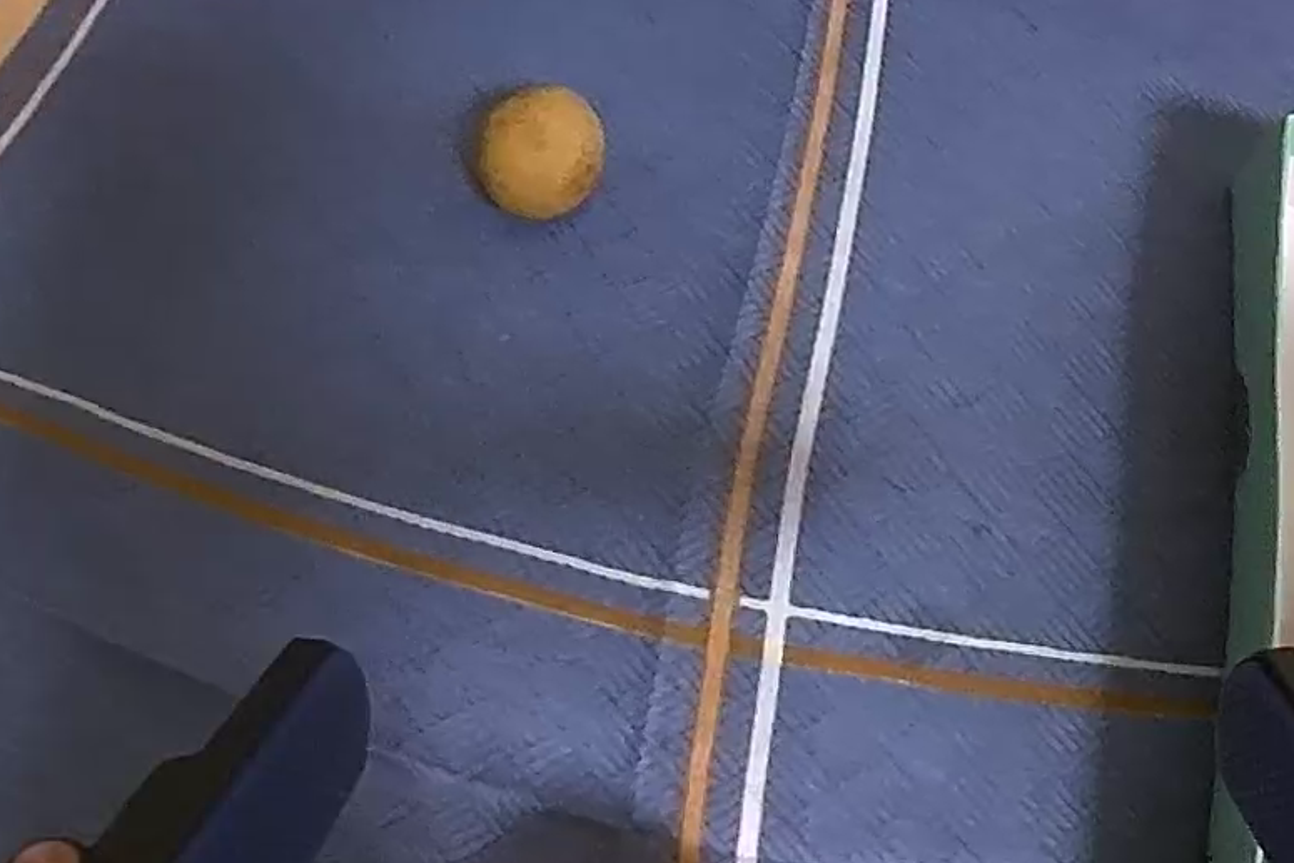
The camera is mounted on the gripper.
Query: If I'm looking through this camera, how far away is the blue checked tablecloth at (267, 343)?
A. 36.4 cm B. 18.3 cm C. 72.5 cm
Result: B.
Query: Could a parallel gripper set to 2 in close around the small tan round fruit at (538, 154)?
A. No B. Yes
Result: B.
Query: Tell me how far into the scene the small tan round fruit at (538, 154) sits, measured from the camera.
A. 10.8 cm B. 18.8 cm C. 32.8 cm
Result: B.
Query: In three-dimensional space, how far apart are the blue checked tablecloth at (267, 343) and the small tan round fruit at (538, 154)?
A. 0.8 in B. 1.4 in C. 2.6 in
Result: C.
